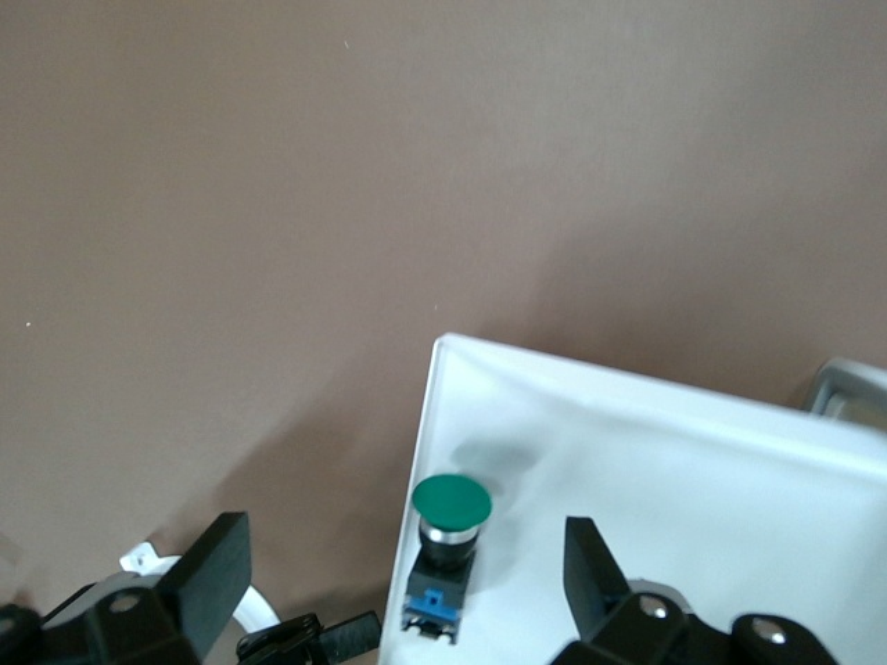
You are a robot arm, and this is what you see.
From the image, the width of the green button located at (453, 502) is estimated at 4 cm.
